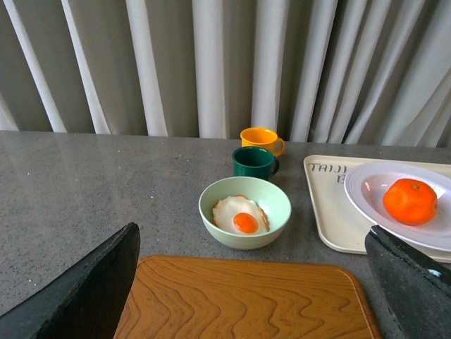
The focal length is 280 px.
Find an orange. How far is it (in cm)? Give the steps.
Position in the image: (409, 200)
Opposite edges: (395, 218), (428, 185)
Span in pixels = √((428 - 395)² + (218 - 185)²) = 47 px
Physical span ≈ 6.9 cm
Distance = focal length · physical span / span in pixels = 280 · 6.9 / 47 = 41.1 cm
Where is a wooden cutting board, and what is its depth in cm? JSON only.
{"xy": [184, 296], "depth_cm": 31.6}
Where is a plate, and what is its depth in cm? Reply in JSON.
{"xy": [368, 180], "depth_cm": 52.6}
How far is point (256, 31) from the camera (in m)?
0.564
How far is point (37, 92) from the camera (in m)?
0.689
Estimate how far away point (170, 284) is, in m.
0.328
